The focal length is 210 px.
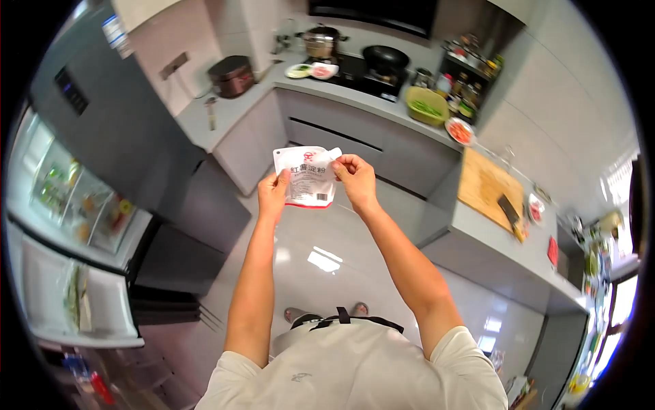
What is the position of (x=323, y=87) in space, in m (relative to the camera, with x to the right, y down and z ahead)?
(-0.017, -0.751, 1.168)

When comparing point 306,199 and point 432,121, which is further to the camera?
point 432,121

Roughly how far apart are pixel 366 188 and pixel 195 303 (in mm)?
1630

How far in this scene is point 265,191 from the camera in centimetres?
45.8

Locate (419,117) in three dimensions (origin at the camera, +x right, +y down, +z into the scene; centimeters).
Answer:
(50.3, -48.6, 98.0)

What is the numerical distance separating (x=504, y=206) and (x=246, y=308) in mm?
1178

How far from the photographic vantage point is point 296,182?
509 mm

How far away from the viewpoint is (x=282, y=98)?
1370 millimetres

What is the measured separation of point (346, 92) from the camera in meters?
1.13

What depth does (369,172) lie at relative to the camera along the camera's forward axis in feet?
1.42

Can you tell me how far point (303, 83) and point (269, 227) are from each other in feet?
3.81

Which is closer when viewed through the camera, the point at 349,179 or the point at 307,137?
the point at 349,179

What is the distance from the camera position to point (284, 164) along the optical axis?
453mm

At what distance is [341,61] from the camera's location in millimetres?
1206

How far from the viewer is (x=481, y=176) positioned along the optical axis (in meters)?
0.82

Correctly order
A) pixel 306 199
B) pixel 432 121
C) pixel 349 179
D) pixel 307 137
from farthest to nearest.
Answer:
pixel 307 137
pixel 432 121
pixel 306 199
pixel 349 179

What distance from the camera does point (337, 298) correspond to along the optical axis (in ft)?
4.94

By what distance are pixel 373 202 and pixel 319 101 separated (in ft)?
3.72

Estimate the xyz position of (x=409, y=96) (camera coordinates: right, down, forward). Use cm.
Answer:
(45.6, -60.5, 97.0)

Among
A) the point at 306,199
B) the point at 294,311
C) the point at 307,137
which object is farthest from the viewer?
the point at 307,137

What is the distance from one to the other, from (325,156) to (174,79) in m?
1.38

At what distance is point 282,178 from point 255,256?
18.5 cm
